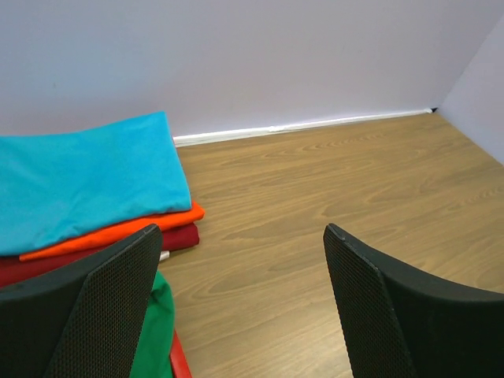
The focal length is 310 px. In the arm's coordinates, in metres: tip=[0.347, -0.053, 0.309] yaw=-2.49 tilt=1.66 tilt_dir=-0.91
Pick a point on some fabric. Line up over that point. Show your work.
Fabric: pixel (68, 185)
Where the gripper would land: below the image
Offset right in the image ~ -0.223 m
Offset up in the image ~ 0.215 m
Image right, in the arm's axes = (cos(yaw), sin(yaw)) = (cos(-2.49), sin(-2.49)) = (-0.795, -0.606)
Image up, in the arm's axes = (-sin(yaw), cos(yaw)) = (0.606, -0.795)
Move = offset right * image right + offset up * image up = -0.223 * (-0.795, -0.606) + 0.215 * (0.606, -0.795) = (0.308, -0.036) m
Goal = tip + move = (0.347, -0.053) + (0.308, -0.036) = (0.655, -0.089) m
Distance to move = sqrt(0.308**2 + (-0.036)**2) = 0.310 m
Lined up already (within 0.02 m)? 0.310 >= 0.02, so no
